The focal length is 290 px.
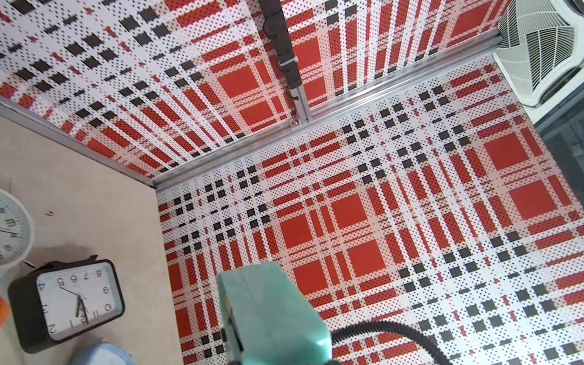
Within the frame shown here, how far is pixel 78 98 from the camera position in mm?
561

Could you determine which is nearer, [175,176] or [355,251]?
[355,251]

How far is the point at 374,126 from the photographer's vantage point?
2.542 ft

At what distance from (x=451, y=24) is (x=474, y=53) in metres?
0.116

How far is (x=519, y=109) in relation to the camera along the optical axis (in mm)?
712

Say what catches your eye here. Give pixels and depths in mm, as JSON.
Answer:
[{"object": "black-cased clock", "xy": [69, 302], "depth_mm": 410}]

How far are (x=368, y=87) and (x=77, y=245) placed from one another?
71.0 centimetres

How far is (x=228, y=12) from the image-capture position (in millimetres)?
500

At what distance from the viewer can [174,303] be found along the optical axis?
2.482ft

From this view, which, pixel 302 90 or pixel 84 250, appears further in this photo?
pixel 302 90

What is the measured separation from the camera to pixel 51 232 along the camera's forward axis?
0.458 meters

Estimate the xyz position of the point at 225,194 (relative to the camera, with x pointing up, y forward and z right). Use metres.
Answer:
(-0.033, 0.817, -0.185)

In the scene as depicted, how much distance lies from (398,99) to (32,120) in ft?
2.557

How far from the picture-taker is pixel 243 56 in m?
0.585

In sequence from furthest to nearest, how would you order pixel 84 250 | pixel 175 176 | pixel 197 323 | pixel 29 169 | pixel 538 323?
1. pixel 175 176
2. pixel 197 323
3. pixel 538 323
4. pixel 84 250
5. pixel 29 169

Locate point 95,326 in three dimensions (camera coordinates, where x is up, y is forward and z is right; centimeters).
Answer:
(-20.7, 42.6, -30.3)

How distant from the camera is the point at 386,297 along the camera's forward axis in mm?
654

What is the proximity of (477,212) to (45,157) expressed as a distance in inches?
33.82
